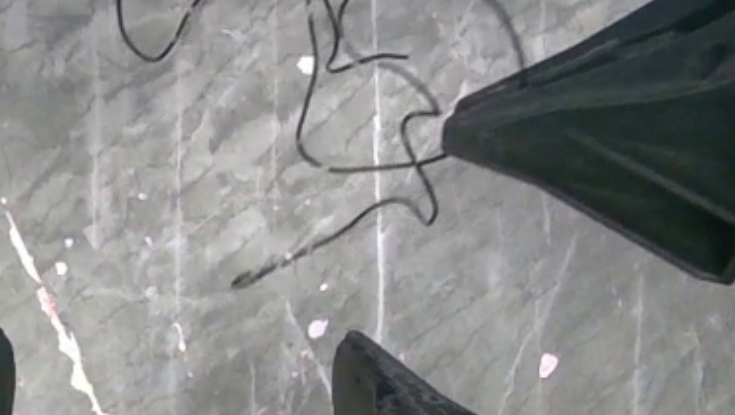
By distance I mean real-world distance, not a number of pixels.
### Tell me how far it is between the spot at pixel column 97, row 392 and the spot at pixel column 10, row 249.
5.6 cm

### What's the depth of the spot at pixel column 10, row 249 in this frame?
25.8 cm

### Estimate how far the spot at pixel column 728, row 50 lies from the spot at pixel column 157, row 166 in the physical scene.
17.0 cm

